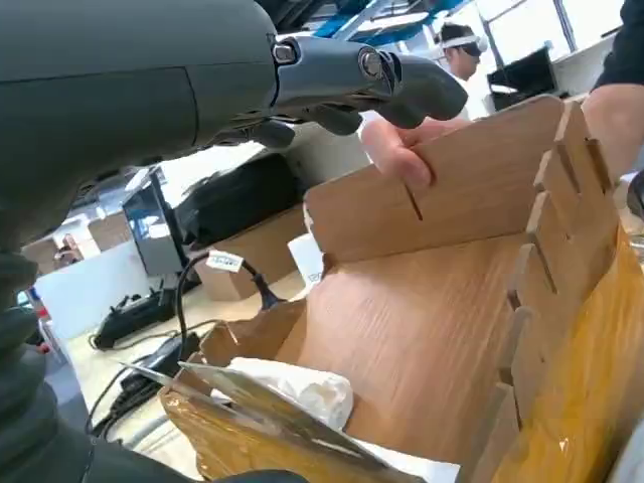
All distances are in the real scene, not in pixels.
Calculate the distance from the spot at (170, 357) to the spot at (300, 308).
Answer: Straight line: 0.252 m.
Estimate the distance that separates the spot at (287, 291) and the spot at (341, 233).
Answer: Approximately 0.395 m.
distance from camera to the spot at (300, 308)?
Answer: Estimated at 0.334 m.
